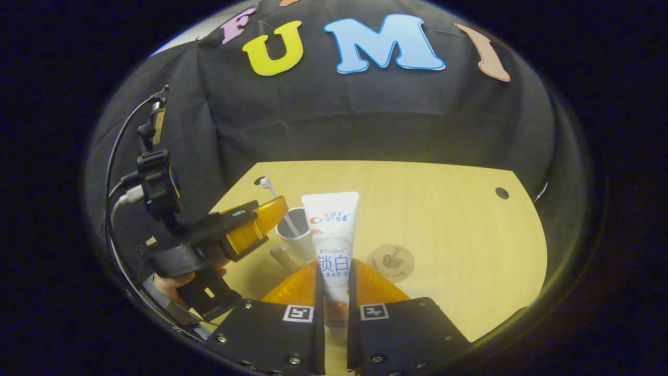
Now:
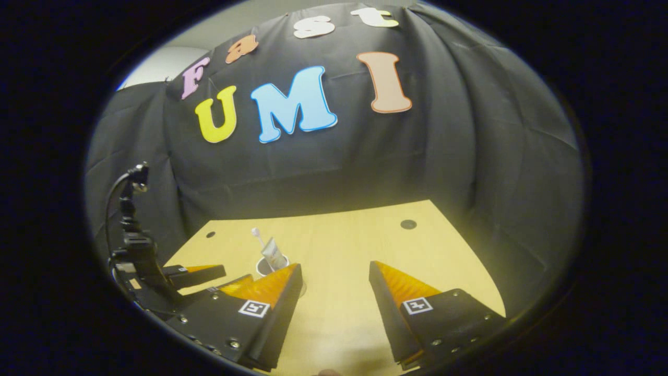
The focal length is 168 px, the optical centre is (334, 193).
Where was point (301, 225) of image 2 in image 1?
[390, 174]
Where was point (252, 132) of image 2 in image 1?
[326, 62]
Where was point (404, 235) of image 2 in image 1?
[497, 204]
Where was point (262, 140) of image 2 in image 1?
[340, 70]
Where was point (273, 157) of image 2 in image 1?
[355, 89]
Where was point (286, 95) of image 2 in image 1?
[376, 31]
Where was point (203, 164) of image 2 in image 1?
[253, 99]
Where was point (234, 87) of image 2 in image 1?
[298, 22]
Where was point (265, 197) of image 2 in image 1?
[338, 136]
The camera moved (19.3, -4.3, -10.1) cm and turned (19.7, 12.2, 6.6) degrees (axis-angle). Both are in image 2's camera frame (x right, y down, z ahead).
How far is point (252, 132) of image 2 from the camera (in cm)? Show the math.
Same point in image 1: (326, 62)
Lens distortion: too large to triangulate
Estimated depth: about 66.3 cm
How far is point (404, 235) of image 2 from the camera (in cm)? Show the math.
Same point in image 1: (497, 204)
Lens distortion: too large to triangulate
Estimated depth: about 46.0 cm
